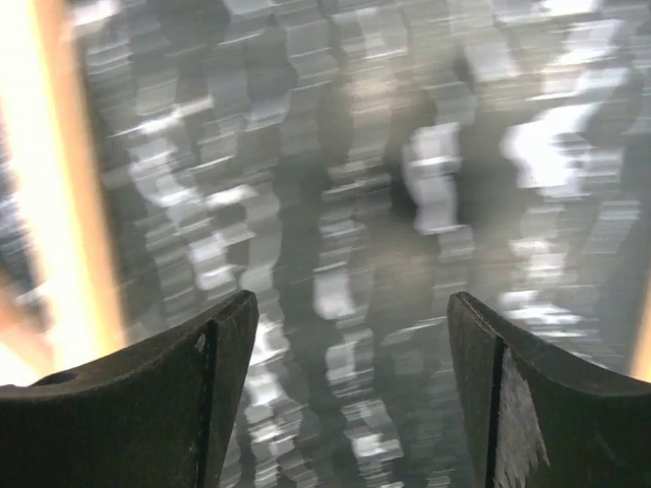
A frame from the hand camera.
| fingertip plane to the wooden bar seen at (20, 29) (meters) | 0.141 |
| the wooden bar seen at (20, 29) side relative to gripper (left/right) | left |
